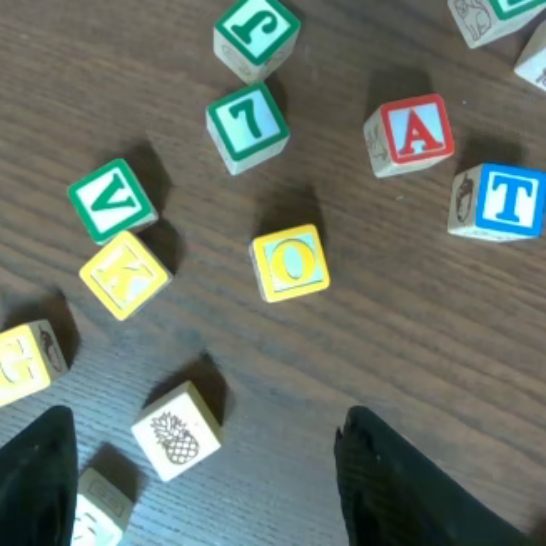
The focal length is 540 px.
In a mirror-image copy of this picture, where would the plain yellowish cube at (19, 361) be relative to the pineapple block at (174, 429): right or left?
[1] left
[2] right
2
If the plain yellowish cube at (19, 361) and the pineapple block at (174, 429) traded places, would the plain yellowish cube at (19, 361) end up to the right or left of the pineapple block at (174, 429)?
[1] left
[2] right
2
